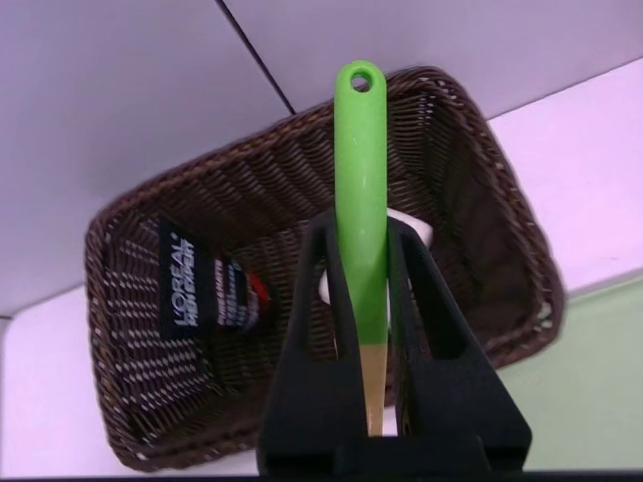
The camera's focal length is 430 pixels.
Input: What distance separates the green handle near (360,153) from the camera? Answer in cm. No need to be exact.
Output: 12 centimeters.
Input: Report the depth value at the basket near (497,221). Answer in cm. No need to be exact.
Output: 26 centimeters.
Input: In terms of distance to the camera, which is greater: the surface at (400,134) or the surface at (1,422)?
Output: The surface at (1,422).
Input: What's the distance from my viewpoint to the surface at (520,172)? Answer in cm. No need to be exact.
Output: 35 centimeters.
